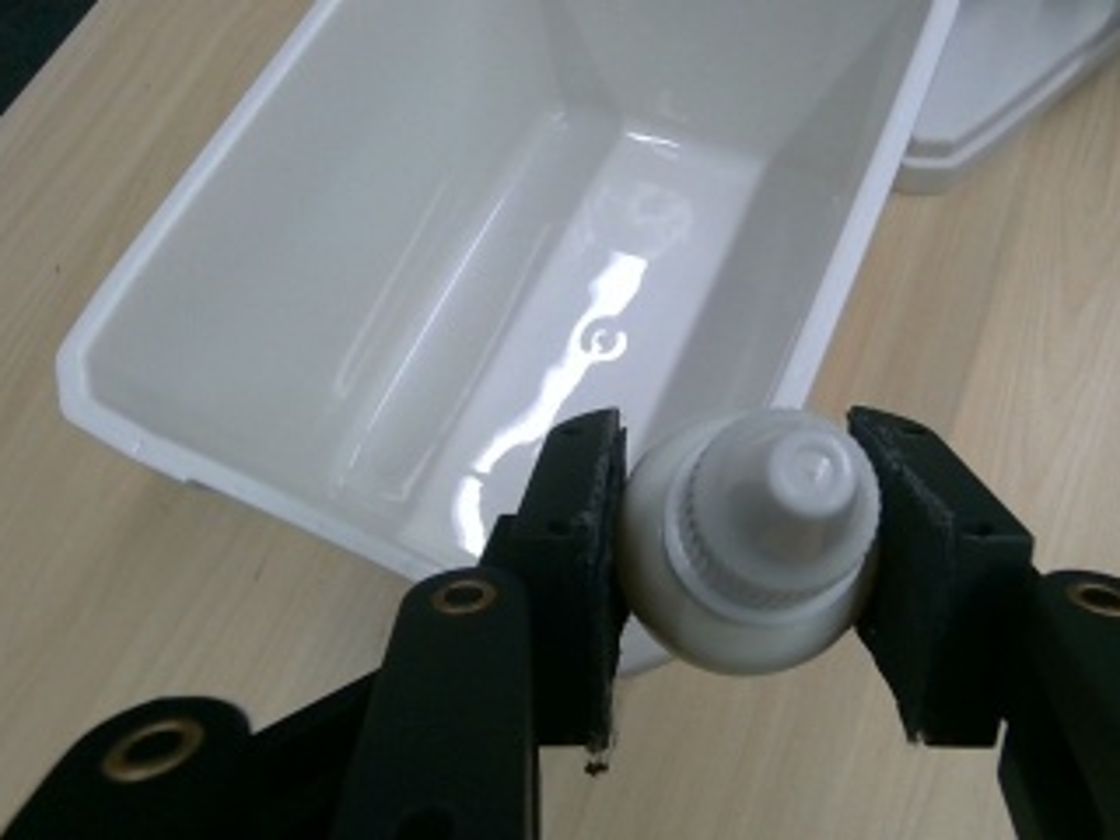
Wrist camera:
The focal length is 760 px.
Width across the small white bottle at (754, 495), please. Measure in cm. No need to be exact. 3
